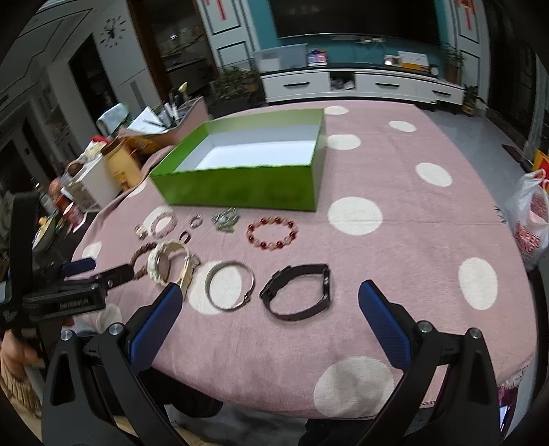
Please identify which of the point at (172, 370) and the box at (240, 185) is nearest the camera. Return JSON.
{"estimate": "point at (172, 370)"}
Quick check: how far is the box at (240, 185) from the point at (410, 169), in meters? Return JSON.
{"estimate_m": 0.285}
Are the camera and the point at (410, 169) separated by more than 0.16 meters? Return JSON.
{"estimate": true}
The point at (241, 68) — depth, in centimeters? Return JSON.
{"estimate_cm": 171.5}
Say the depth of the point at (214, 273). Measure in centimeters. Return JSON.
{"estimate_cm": 24.7}
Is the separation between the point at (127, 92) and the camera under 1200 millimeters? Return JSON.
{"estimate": false}
